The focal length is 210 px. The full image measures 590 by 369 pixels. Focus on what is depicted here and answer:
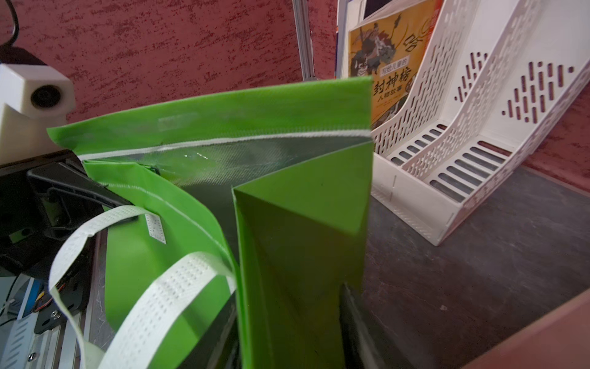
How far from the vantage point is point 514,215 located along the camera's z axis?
305 millimetres

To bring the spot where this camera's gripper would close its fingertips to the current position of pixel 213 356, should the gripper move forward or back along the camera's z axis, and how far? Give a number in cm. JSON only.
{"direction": "back", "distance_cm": 3.6}

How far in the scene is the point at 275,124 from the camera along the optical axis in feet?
0.302

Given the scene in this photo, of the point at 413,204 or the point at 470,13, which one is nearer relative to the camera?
the point at 413,204

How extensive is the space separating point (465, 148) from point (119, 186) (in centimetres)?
53.0

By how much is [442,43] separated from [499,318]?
35.5 cm

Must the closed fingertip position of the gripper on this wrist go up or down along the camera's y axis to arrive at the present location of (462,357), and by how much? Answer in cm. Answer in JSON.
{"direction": "down", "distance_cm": 12.6}

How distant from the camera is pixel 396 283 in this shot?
278 millimetres

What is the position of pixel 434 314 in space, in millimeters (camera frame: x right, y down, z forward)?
(173, 150, 249)

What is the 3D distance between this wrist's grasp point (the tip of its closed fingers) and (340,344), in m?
0.043

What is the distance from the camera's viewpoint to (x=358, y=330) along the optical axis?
0.070m

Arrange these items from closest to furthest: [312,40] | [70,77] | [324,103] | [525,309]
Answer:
[324,103] < [525,309] < [70,77] < [312,40]

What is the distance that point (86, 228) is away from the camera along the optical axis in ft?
0.501

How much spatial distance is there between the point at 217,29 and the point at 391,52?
504 millimetres

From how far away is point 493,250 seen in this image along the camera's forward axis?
281mm

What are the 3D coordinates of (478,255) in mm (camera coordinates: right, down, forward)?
(255, 94, 280)

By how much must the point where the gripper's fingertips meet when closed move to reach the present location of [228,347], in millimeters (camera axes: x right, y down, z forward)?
(-21, 0, -28)

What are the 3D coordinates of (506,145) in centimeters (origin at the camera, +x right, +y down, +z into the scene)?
(39.7, -6.1, 38.0)

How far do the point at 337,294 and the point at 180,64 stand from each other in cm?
67.6

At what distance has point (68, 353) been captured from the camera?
0.298 m

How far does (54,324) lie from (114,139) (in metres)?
0.386

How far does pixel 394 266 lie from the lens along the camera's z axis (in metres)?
0.292

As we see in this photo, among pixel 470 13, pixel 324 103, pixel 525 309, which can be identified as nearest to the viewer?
pixel 324 103

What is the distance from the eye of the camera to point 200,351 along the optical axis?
61 millimetres

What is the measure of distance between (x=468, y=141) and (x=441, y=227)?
229mm

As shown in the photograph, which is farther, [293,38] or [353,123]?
[293,38]
